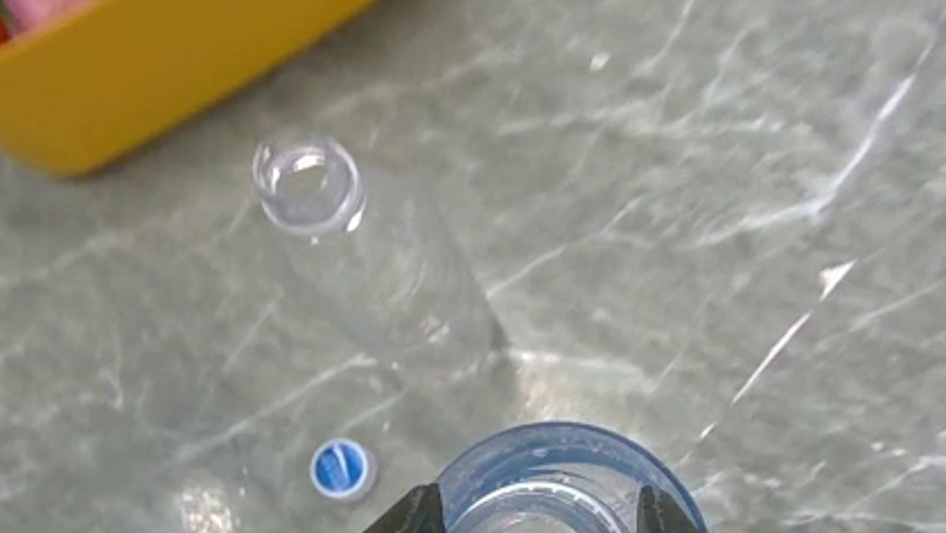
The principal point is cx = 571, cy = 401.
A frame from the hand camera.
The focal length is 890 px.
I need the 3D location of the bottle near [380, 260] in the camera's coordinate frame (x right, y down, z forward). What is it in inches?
(-2.5, -1.9, 11.9)
